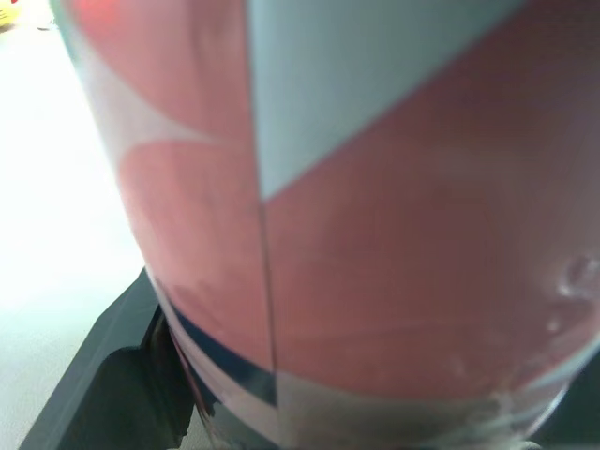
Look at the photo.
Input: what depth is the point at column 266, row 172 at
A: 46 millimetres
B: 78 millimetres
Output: A: 46 millimetres
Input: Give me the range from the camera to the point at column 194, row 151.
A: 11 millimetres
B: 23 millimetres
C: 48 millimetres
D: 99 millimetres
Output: C: 48 millimetres
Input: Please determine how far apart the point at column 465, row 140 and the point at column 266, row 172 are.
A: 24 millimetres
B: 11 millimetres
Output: A: 24 millimetres
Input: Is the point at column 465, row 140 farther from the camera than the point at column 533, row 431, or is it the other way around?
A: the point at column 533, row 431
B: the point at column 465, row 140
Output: A: the point at column 533, row 431
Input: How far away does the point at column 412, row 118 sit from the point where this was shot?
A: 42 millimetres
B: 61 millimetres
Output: A: 42 millimetres
